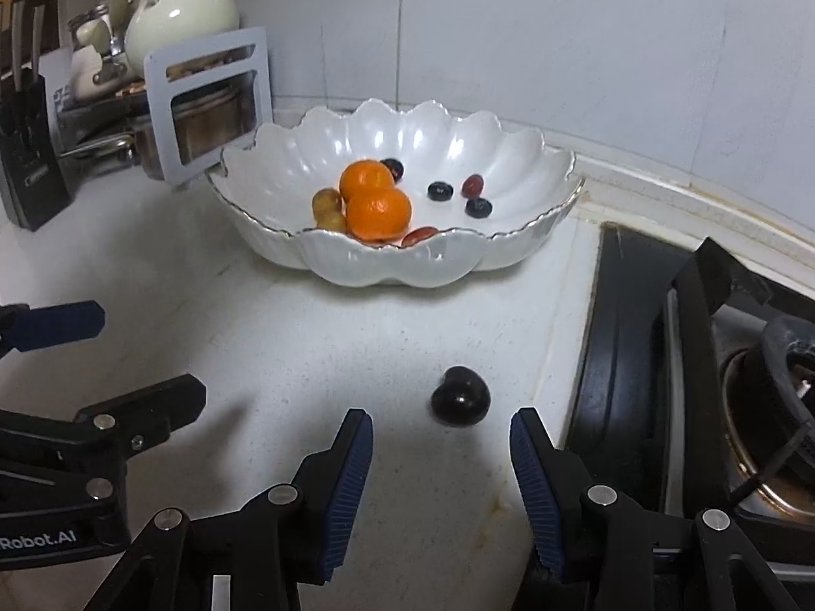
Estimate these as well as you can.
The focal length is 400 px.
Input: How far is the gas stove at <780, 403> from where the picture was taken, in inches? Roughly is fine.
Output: 6
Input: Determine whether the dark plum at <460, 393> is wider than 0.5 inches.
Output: Yes.
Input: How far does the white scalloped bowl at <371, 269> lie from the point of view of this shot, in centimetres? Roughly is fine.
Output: 21
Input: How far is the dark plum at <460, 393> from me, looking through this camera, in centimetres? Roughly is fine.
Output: 18
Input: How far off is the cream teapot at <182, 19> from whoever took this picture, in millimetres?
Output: 298
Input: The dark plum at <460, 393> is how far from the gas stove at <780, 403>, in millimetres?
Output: 165
